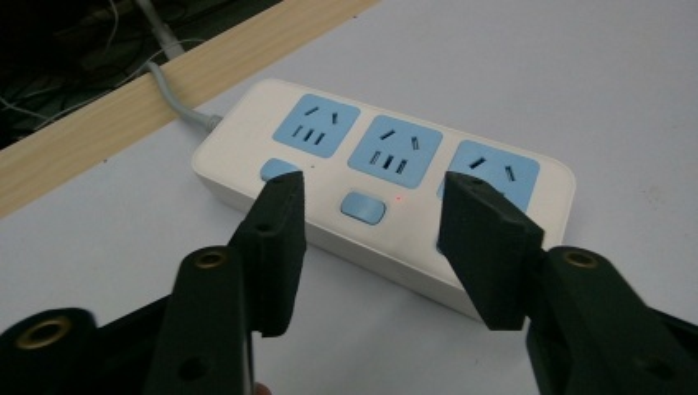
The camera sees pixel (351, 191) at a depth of 0.154 m.
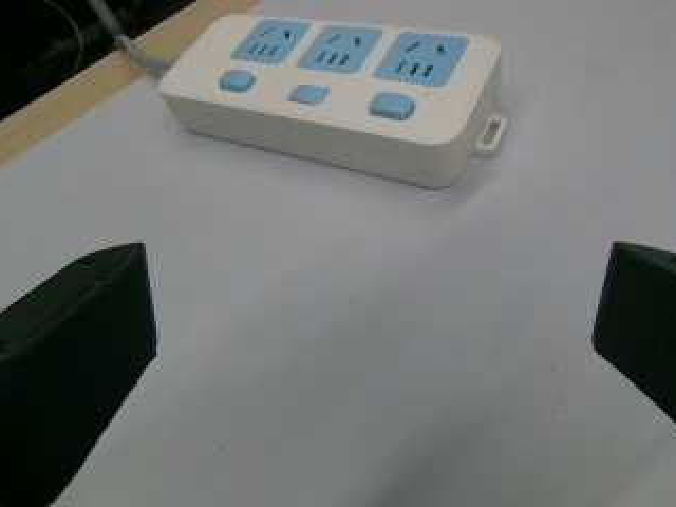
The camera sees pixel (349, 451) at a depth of 0.153 m.
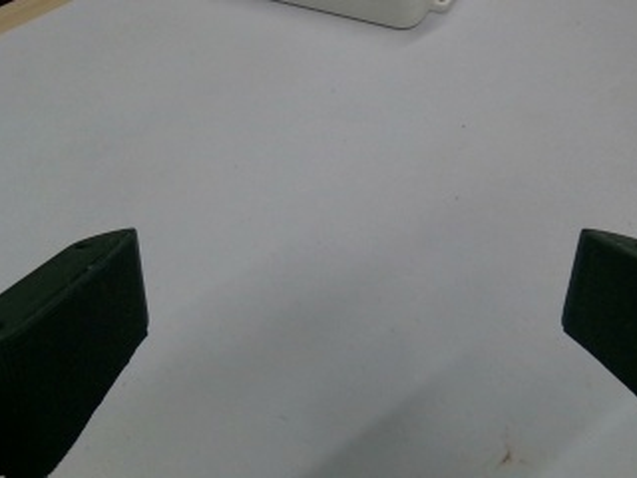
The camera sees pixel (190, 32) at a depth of 0.294 m.
